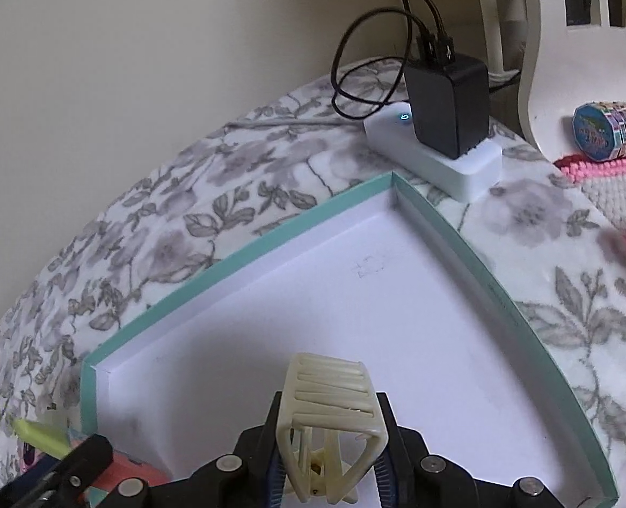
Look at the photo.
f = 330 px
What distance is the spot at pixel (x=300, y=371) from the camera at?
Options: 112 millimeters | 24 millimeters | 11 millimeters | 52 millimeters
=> 112 millimeters
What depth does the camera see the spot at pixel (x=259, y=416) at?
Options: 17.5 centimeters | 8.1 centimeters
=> 17.5 centimeters
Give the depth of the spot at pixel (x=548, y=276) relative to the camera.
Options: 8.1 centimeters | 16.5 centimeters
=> 16.5 centimeters
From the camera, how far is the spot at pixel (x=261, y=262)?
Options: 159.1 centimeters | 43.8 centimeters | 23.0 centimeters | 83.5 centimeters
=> 23.0 centimeters
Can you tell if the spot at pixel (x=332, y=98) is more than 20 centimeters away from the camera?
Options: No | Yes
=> Yes
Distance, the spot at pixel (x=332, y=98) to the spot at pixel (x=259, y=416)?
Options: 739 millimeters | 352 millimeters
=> 352 millimeters
